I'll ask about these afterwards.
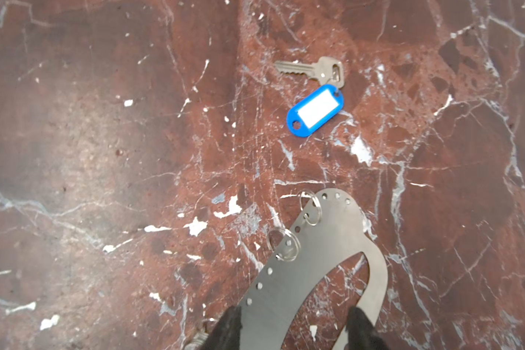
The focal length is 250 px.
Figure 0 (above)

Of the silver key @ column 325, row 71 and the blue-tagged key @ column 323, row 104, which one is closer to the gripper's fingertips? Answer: blue-tagged key
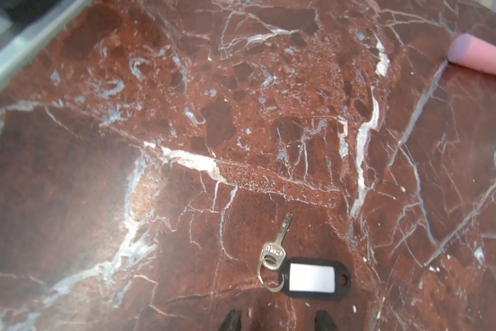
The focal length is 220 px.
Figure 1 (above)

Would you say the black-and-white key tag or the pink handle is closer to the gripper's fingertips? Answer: black-and-white key tag
